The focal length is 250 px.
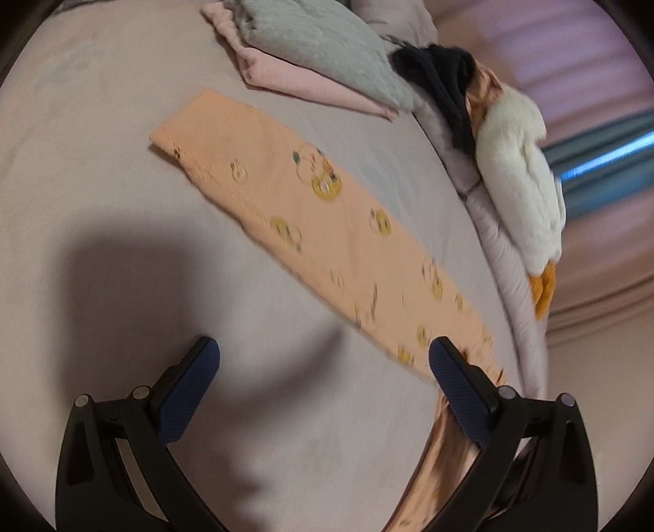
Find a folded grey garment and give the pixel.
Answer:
[327, 45]

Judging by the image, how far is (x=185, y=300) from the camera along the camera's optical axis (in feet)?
0.348

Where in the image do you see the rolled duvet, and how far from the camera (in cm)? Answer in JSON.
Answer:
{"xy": [503, 254], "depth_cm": 45.7}

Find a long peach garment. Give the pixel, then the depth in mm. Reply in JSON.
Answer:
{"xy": [327, 229], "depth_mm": 174}

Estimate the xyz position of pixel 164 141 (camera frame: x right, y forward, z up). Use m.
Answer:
(-0.086, 0.099, 0.066)

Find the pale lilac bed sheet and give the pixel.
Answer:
(102, 164)

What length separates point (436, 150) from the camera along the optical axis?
1.452ft

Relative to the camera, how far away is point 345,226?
7.39 inches

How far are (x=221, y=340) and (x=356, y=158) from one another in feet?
0.680

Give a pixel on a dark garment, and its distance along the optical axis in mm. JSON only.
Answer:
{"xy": [437, 78], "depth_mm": 336}

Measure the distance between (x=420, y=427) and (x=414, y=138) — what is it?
1.407 feet

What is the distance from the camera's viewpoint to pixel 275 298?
140mm

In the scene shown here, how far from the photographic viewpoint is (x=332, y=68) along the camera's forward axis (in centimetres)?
19.6

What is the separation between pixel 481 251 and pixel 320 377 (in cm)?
47.2

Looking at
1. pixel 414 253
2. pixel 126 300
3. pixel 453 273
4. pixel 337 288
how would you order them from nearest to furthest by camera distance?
1. pixel 126 300
2. pixel 337 288
3. pixel 414 253
4. pixel 453 273

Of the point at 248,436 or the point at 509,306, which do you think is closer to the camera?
the point at 248,436

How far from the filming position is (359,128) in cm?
26.3

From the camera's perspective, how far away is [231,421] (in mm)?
102

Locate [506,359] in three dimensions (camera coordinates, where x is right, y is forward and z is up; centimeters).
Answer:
(40.5, 43.9, -20.6)

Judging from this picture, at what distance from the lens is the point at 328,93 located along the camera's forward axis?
22.1 cm

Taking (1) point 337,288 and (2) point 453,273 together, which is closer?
(1) point 337,288

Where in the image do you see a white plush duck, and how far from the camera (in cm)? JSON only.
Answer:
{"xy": [519, 172], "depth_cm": 33.1}

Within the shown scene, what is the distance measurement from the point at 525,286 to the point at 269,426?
0.626 m
